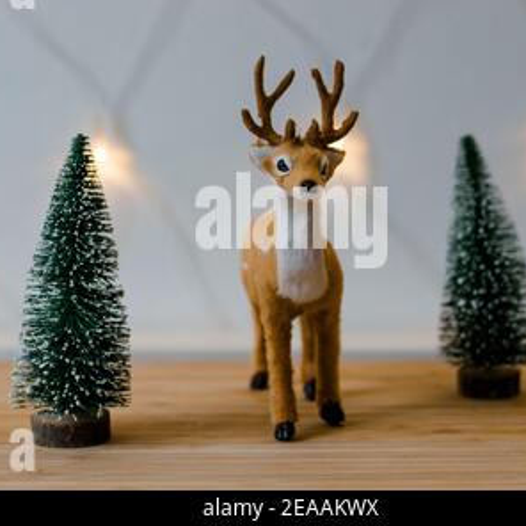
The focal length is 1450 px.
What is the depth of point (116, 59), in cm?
90.0
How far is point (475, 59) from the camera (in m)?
0.894
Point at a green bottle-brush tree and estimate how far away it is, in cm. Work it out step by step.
Location: (73, 313)
Edge pixels: (70, 445), (80, 135)
Apparent span = √((80 - 70)² + (445 - 135)²) = 310 px
Real span ≈ 14.3 cm
Depth = focal length × real span / apparent span = 1450 × 14.3 / 310 = 66.9 cm
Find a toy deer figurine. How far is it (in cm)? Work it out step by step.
Location: (295, 267)
Edge pixels: (292, 71), (292, 438)
Apparent span = 438 - 71 = 367 px
Real span ≈ 17.3 cm
Depth = focal length × real span / apparent span = 1450 × 17.3 / 367 = 68.4 cm
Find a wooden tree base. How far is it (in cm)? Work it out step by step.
Location: (70, 429)
Edge pixels: (32, 429), (109, 429)
Apparent span = 109 - 32 = 77 px
Real span ≈ 3.5 cm
Depth = focal length × real span / apparent span = 1450 × 3.5 / 77 = 65.9 cm
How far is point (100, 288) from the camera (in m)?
0.675
